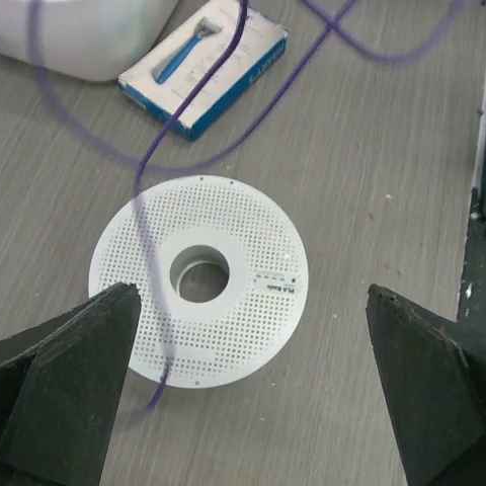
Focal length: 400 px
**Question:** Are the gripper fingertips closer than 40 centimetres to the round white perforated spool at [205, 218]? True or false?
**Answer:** True.

